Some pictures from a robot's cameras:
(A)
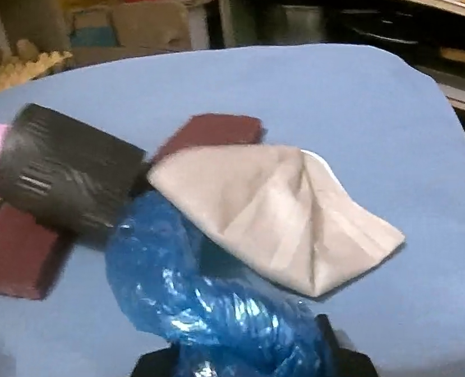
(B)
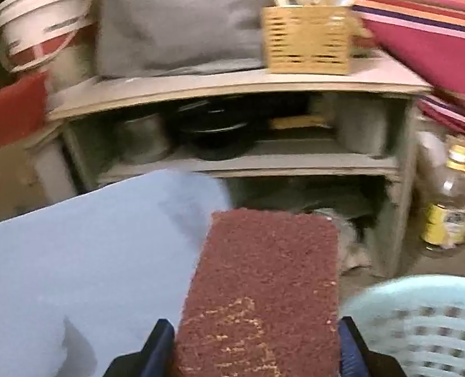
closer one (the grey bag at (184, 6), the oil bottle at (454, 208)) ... grey bag
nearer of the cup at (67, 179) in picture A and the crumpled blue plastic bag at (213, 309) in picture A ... crumpled blue plastic bag
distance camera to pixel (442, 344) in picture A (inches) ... 4.6
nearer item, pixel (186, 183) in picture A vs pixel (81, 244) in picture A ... pixel (186, 183) in picture A
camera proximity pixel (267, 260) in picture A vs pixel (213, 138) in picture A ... pixel (267, 260) in picture A
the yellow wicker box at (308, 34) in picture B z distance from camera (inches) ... 22.3
